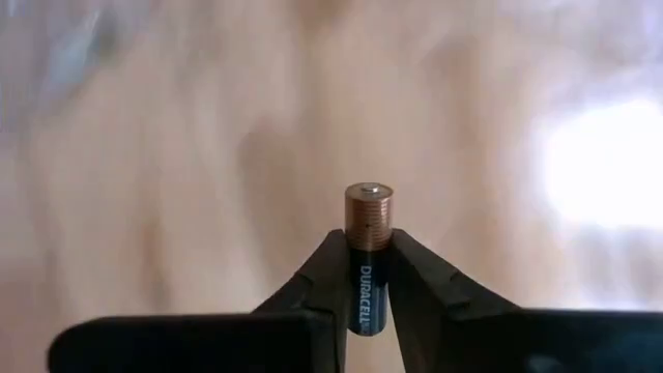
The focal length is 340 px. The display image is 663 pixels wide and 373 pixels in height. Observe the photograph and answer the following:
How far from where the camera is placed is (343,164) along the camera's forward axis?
192 millimetres

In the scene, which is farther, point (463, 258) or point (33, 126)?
point (463, 258)

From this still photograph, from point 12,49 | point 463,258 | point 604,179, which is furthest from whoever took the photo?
point 604,179

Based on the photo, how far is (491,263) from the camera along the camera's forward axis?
0.220 metres

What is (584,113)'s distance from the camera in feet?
0.763

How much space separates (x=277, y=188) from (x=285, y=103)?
0.046 metres

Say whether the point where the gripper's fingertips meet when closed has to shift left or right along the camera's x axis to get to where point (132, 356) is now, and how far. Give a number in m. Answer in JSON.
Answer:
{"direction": "left", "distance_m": 0.032}

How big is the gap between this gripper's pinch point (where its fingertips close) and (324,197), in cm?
8.4

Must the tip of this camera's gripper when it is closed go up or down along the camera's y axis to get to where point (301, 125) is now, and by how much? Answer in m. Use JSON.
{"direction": "up", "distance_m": 0.052}

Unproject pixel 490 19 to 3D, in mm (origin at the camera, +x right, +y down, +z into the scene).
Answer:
(96, -106, 210)

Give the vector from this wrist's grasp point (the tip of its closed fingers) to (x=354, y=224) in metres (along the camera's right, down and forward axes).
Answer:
(-0.006, -0.009, -0.020)

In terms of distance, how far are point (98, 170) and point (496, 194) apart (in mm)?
226

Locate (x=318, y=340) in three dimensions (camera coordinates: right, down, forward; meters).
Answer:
(-0.002, 0.017, 0.037)

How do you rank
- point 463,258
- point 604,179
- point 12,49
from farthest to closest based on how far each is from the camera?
point 604,179 > point 463,258 > point 12,49

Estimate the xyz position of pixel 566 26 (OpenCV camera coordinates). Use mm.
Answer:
(153, -108, 225)

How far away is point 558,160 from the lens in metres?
0.229

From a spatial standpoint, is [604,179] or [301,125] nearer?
[301,125]

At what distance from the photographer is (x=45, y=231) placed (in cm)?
15.8

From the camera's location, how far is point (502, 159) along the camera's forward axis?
21.8 cm

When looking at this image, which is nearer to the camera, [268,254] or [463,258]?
[268,254]

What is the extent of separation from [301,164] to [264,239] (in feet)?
0.151

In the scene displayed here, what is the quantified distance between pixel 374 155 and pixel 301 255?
7.0cm

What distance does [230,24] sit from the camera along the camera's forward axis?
17.3 centimetres

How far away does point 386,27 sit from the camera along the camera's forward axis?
7.63 inches

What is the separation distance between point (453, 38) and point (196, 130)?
0.159 metres

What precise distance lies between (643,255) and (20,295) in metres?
0.393

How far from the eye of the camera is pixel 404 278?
80 mm
